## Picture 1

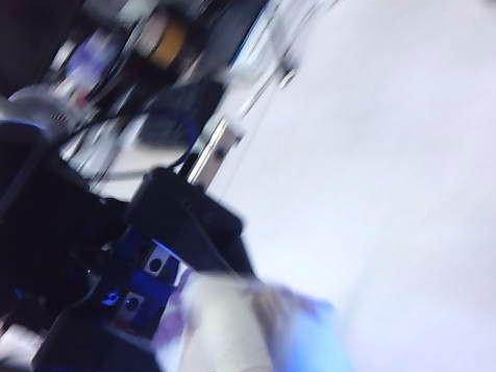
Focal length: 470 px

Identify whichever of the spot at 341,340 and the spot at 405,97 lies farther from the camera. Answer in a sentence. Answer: Of the spot at 341,340 and the spot at 405,97, the more remote from the camera is the spot at 405,97.
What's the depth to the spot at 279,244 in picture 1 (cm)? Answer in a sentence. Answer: Looking through the camera, the spot at 279,244 in picture 1 is about 45.1 cm away.
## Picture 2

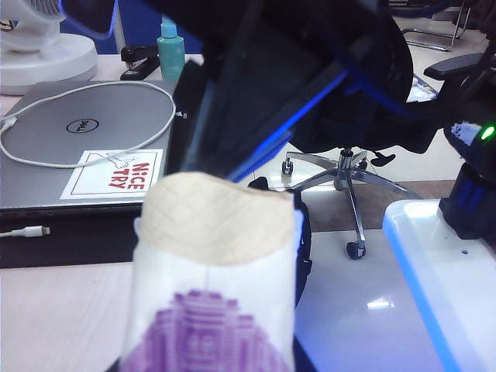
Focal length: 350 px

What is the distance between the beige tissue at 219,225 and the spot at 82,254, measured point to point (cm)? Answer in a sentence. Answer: A straight line from the beige tissue at 219,225 to the spot at 82,254 would be 27.6 cm long.
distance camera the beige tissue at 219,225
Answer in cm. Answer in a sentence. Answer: The estimated depth of the beige tissue at 219,225 from the camera is 8.8 cm.
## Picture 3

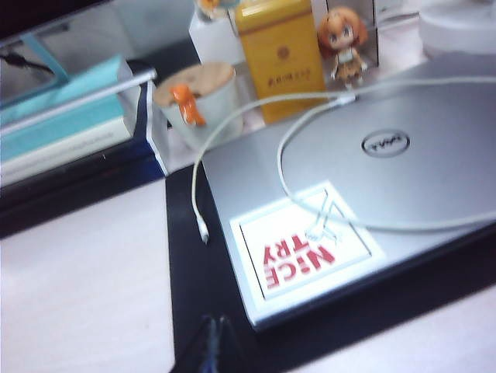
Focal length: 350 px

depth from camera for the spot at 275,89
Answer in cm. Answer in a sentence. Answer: The distance between the camera and the spot at 275,89 comes out to 43.3 cm.
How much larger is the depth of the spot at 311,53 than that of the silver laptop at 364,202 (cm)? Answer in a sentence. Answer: Behind the silver laptop at 364,202, at a greater camera distance, sits the spot at 311,53, by 13.6 cm.
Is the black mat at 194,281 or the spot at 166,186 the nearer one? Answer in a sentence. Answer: Of the spot at 166,186 and the black mat at 194,281, the one nearer the lens is the black mat at 194,281.
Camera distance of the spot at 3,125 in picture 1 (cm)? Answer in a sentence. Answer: Measured from the camera, the spot at 3,125 in picture 1 is 15.9 cm away.
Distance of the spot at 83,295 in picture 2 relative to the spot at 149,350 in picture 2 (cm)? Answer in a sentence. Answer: Measured point to point, the spot at 149,350 in picture 2 and the spot at 83,295 in picture 2 are 24.4 cm apart.
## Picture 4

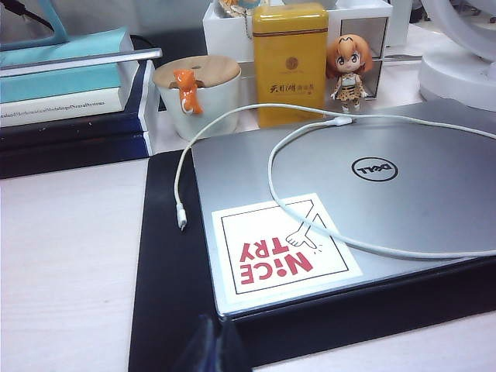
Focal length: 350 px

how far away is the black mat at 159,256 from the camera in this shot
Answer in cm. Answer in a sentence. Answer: The camera is separated from the black mat at 159,256 by 28.9 cm.
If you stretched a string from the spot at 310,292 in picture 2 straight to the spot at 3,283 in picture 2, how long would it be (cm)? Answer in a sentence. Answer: Measured in 3D, the distance from the spot at 310,292 in picture 2 to the spot at 3,283 in picture 2 is 87.7 cm.
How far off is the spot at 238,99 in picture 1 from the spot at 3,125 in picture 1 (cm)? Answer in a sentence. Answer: The straight-line distance between the spot at 3,125 in picture 1 and the spot at 238,99 in picture 1 is 59.8 cm.
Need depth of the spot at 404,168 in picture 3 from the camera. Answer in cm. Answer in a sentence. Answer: From where the picture was taken, the spot at 404,168 in picture 3 is about 29.0 cm away.
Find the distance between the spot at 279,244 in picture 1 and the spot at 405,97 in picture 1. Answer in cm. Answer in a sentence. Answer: The actual distance between the spot at 279,244 in picture 1 and the spot at 405,97 in picture 1 is close to 17.5 cm.
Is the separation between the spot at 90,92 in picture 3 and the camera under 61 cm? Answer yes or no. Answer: Yes.
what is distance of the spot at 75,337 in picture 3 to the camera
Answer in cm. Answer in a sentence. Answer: The image puts the spot at 75,337 in picture 3 at a depth of 28.4 cm.
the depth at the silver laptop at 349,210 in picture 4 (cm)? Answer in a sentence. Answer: The estimated depth of the silver laptop at 349,210 in picture 4 from the camera is 28.8 cm.
